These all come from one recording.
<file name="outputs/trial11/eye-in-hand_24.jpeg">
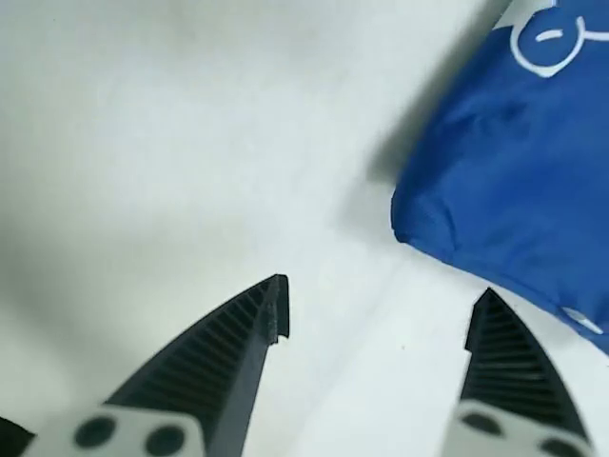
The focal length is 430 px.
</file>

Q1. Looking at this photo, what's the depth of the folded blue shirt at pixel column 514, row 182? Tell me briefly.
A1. Around 18.2 cm.

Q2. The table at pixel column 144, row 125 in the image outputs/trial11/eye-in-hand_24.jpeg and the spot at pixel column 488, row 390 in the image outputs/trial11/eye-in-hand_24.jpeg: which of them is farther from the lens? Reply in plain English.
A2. the table at pixel column 144, row 125 in the image outputs/trial11/eye-in-hand_24.jpeg

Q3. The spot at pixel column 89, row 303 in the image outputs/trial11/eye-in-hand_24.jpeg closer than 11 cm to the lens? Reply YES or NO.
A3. NO.

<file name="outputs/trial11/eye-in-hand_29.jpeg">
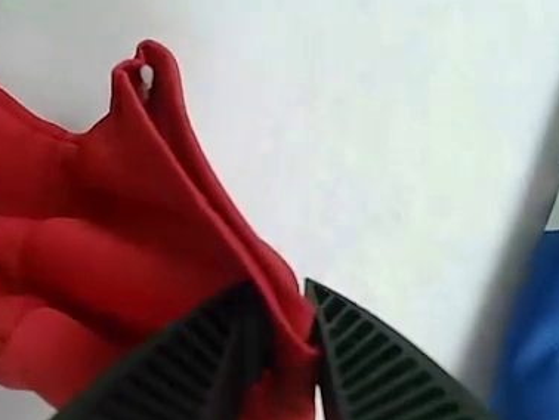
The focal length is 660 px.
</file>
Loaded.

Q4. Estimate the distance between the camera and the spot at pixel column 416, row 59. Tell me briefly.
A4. Depth: 20.0 cm.

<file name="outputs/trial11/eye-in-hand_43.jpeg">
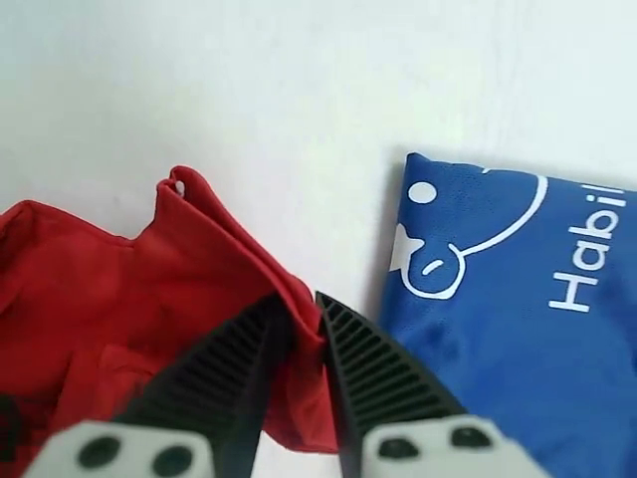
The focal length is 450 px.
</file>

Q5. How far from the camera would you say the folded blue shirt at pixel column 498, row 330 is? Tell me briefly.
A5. 19.8 cm or so.

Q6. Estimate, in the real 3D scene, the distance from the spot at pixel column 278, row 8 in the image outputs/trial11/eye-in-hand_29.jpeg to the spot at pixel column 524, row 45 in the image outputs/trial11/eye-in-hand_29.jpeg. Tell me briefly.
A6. Around 7.5 cm.

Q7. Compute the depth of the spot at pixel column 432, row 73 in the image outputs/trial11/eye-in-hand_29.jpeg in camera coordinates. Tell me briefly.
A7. Depth: 20.0 cm.

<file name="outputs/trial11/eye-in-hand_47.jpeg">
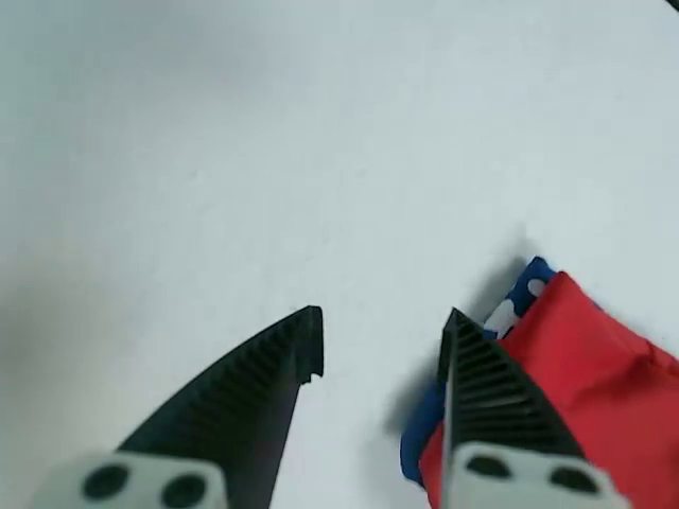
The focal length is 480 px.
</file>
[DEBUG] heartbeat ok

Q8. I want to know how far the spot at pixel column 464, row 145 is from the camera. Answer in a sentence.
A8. It's about 28.2 cm away.

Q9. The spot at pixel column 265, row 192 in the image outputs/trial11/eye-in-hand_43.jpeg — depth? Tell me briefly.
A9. Maybe 21.1 cm.

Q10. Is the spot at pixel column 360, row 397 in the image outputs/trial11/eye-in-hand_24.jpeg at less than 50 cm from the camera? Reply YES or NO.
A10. YES.

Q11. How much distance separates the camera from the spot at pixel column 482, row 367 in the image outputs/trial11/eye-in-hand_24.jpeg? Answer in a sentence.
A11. It's 9.1 cm away.

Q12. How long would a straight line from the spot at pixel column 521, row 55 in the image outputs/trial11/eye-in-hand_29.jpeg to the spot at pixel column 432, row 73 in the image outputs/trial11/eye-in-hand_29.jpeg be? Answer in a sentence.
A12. My estimate is 2.7 cm.

